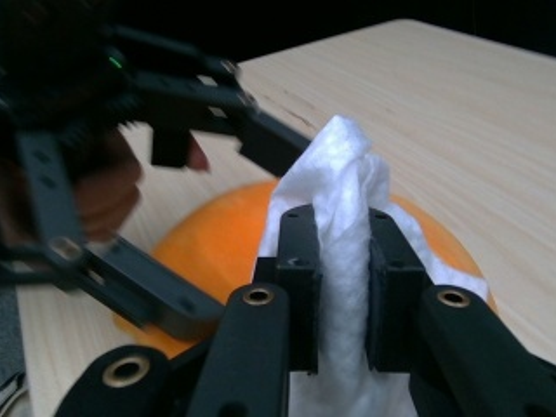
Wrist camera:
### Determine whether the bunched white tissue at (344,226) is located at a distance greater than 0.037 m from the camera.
yes

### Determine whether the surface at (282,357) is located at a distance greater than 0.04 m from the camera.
yes

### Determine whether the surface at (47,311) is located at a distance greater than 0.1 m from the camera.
yes

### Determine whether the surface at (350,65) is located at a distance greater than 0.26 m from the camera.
yes

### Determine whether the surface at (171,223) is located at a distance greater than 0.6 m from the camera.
no

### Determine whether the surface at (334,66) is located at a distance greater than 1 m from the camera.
no

